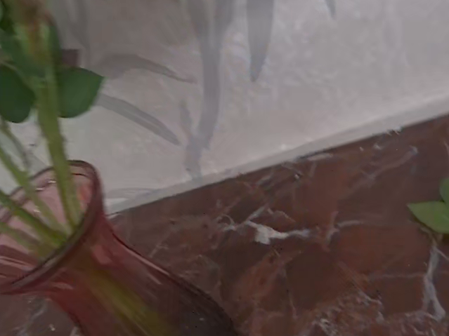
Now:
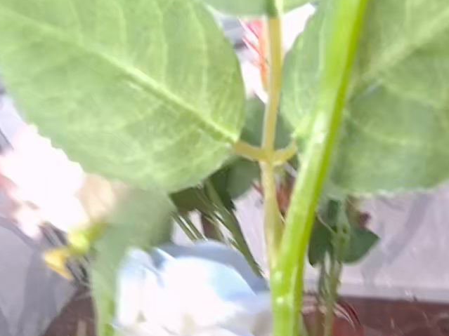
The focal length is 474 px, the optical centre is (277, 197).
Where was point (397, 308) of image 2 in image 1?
[222, 188]
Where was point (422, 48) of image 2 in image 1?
moved
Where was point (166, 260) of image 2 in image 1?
out of view
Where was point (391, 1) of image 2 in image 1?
out of view
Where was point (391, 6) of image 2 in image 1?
out of view
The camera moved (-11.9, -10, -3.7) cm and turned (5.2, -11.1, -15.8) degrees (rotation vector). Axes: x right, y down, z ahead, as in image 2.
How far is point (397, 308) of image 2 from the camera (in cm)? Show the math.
Match in image 1: (222, 188)
Lens distortion: small, but non-square pixels can throw off triangulation
Depth ~ 64.4 cm
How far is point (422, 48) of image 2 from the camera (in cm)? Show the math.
Match in image 1: it moved, so can't triangulate
Depth ~ 7.0 cm
